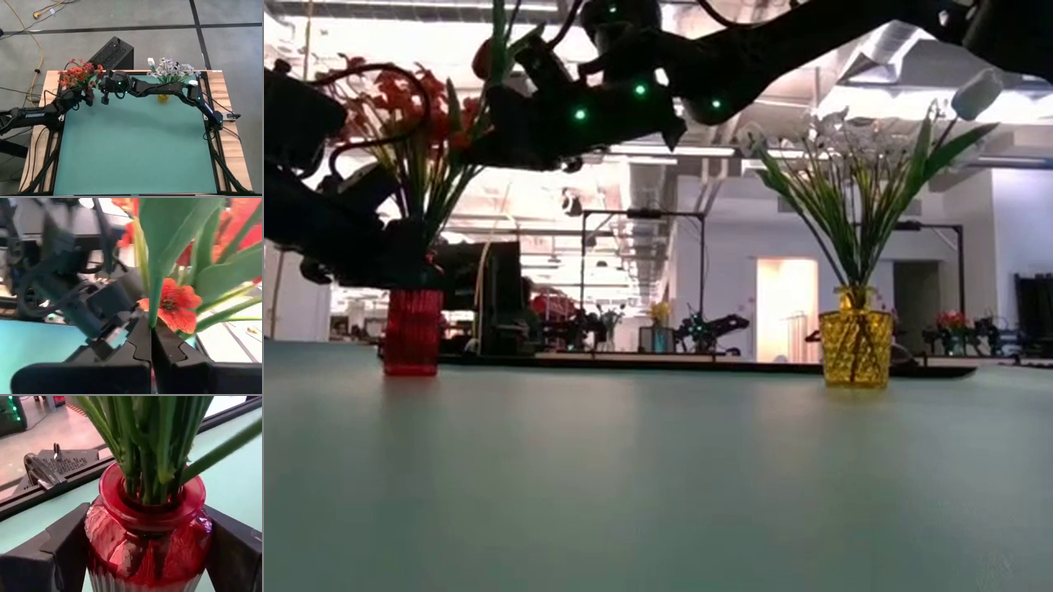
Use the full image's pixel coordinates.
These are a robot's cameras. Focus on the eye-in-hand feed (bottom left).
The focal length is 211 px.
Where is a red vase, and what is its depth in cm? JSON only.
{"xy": [146, 528], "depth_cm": 7.0}
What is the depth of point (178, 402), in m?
0.05
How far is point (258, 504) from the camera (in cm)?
23.5
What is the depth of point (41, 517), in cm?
23.3
